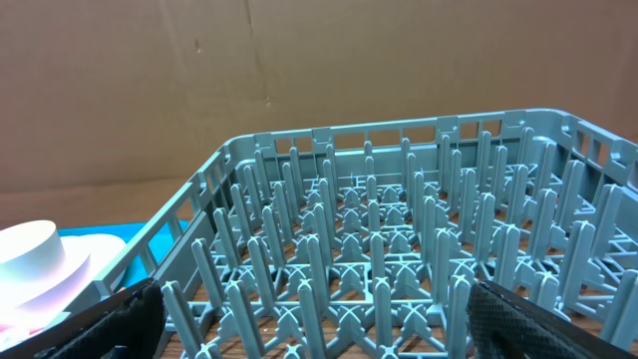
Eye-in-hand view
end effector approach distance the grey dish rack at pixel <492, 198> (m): 0.192
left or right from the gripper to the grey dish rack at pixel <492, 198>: right
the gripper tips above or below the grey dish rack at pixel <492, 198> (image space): below
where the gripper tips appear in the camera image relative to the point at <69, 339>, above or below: above
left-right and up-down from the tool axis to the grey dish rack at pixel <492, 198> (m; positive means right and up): (0.162, -0.070)
